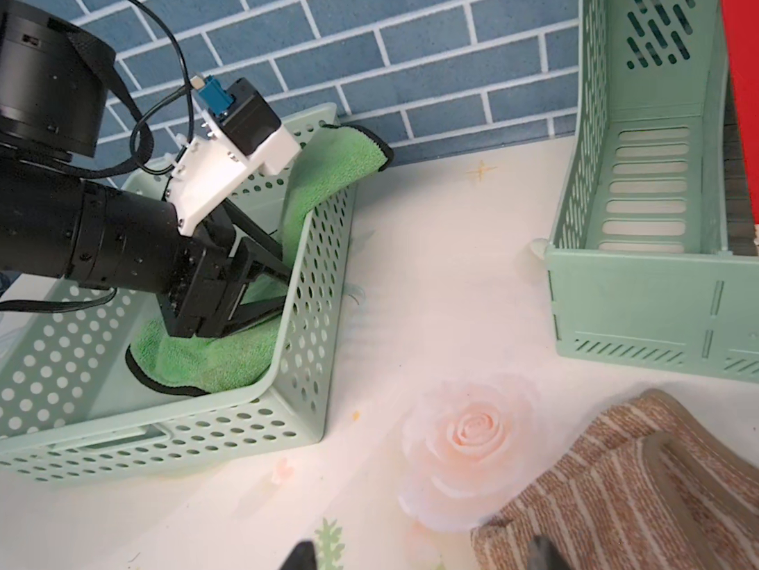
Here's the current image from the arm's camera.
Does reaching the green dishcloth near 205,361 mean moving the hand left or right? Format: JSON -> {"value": "left"}
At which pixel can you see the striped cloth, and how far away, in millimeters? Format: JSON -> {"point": [674, 506], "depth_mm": 213}
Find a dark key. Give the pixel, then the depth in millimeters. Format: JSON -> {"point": null, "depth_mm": null}
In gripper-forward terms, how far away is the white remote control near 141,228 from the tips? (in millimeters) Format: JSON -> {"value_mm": null}
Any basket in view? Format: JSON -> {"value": true}
